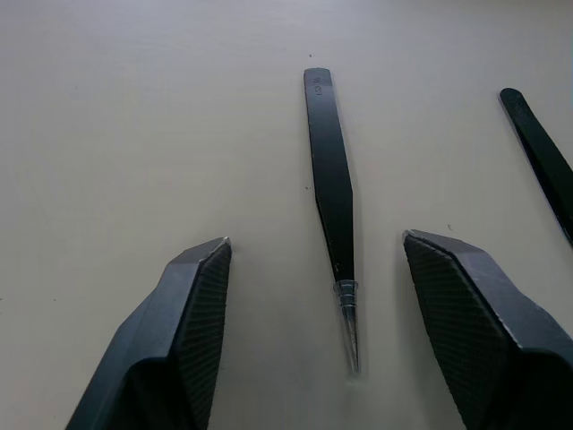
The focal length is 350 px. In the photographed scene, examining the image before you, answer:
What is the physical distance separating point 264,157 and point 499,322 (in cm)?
8.4

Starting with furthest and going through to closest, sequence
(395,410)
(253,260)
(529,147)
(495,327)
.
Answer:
(529,147) → (253,260) → (395,410) → (495,327)

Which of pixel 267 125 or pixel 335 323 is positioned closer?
pixel 335 323

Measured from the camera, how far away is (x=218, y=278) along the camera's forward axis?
9.0cm

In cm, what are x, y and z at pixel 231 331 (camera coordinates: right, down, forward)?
(-1.4, 2.9, 8.9)

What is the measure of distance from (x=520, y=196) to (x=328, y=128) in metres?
0.070

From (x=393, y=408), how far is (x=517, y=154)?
0.104 m

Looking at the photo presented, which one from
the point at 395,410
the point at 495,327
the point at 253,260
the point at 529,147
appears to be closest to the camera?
the point at 495,327

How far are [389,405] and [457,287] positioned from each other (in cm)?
3.2

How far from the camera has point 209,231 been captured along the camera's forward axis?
10.9cm

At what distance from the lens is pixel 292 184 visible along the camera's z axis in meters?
0.113

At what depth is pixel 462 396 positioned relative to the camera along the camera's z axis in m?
0.072

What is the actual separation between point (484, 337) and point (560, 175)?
9.3 centimetres

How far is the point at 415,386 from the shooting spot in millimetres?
81

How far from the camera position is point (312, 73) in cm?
14.6

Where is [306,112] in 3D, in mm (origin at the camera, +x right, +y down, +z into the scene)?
(7, -39, 134)

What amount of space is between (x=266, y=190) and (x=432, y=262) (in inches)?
2.10

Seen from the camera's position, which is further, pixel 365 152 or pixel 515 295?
pixel 365 152

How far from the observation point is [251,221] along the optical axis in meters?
0.108

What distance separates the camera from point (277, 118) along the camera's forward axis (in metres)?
0.131

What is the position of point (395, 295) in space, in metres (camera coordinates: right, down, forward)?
(0.029, 0.022, 0.095)

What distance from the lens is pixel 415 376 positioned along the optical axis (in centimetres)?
8.2

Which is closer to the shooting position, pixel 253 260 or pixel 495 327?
pixel 495 327
